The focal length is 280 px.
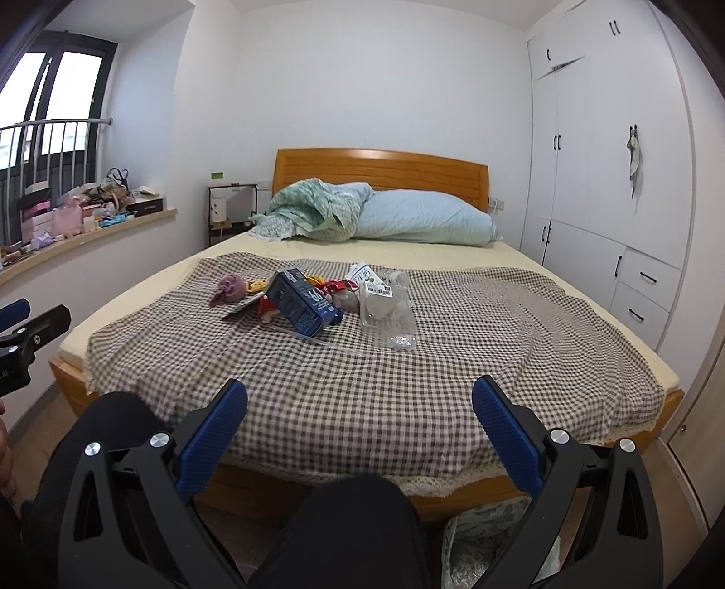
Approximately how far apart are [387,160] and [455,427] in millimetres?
2067

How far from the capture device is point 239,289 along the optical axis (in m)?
0.654

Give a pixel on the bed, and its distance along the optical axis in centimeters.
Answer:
(136,289), 68.3 centimeters

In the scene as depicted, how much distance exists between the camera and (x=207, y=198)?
1932 mm

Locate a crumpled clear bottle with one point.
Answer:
[389,312]

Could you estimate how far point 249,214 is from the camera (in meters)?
2.127

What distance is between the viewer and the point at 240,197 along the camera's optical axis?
2.016m

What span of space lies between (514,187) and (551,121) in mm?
728

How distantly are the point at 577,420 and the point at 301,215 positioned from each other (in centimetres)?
136.8

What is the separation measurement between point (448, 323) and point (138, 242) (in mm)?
1701

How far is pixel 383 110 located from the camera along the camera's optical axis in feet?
6.121

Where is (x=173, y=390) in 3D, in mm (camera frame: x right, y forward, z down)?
(-296, 353, 142)

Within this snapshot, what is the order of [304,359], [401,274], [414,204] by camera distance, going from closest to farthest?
[304,359] < [401,274] < [414,204]

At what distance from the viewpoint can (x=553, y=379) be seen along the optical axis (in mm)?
431

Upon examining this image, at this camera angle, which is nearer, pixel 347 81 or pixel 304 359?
pixel 304 359

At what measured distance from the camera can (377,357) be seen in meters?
0.473

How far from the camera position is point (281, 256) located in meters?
1.110

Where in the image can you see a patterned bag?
(490, 538)

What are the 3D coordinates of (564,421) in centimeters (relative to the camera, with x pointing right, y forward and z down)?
(33.5, 33.7, 19.9)

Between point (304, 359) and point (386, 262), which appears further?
point (386, 262)

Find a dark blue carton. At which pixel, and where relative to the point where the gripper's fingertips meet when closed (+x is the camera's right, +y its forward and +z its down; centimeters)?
[303, 304], offset (-10.2, 35.8, -3.0)
